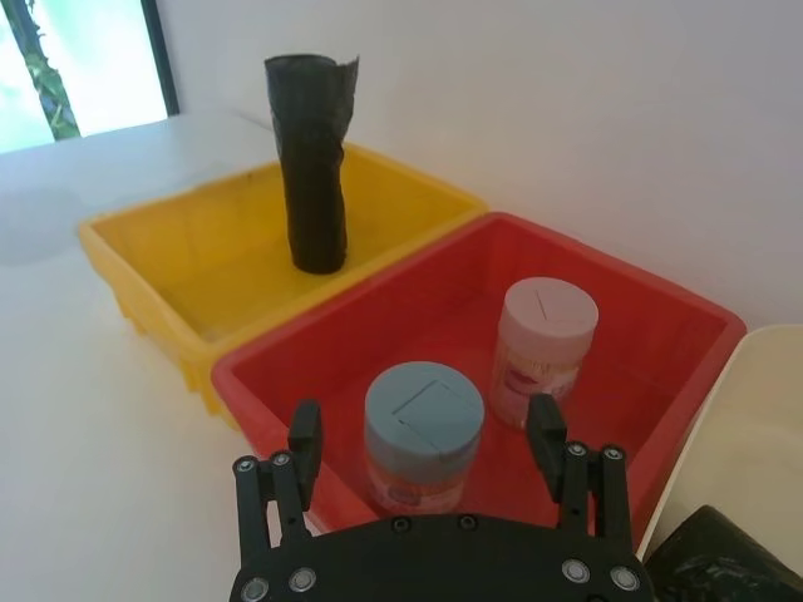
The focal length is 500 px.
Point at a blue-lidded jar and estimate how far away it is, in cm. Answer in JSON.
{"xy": [424, 413], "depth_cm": 19.2}
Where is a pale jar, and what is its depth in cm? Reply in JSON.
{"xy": [541, 337], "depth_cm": 23.7}
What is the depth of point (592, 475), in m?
0.145
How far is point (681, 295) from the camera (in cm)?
27.6
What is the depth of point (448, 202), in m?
0.382
